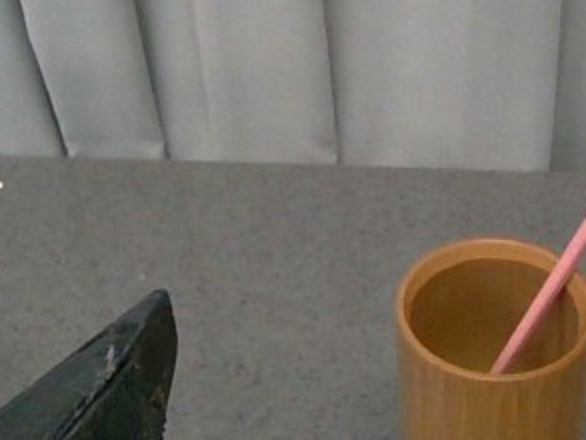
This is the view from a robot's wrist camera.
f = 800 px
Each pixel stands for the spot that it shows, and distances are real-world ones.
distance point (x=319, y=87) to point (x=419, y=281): 298 mm
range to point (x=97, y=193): 630 mm
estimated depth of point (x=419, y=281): 330 mm
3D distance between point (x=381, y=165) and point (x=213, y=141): 135 mm
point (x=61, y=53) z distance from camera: 607 mm
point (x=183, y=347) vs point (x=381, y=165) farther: Point (x=381, y=165)
